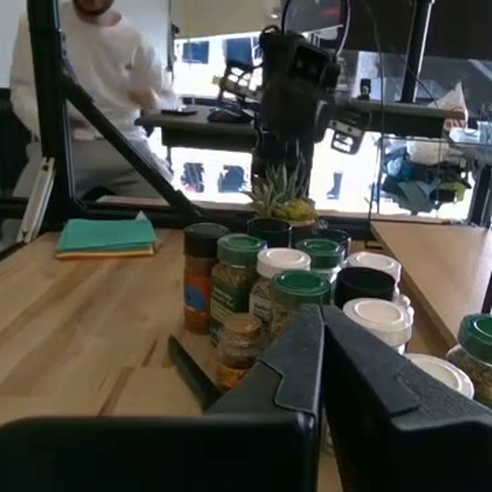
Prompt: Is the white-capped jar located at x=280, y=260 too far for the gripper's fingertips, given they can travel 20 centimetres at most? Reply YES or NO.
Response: YES

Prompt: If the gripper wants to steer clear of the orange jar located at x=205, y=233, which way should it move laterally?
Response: right

